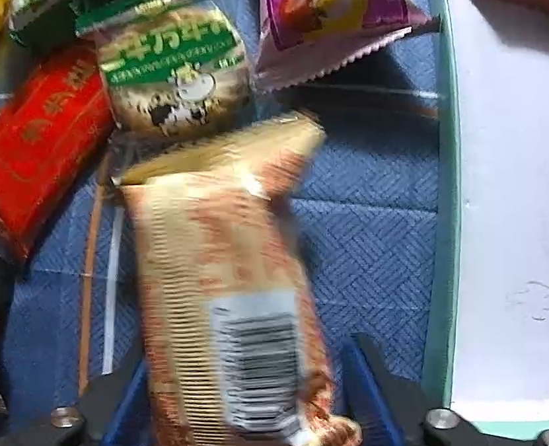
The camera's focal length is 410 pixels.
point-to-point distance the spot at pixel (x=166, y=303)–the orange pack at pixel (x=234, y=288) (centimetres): 1.8
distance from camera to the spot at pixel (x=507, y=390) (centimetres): 11.5
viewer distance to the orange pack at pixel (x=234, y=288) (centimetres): 9.1
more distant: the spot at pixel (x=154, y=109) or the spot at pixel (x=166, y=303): spot at pixel (x=154, y=109)
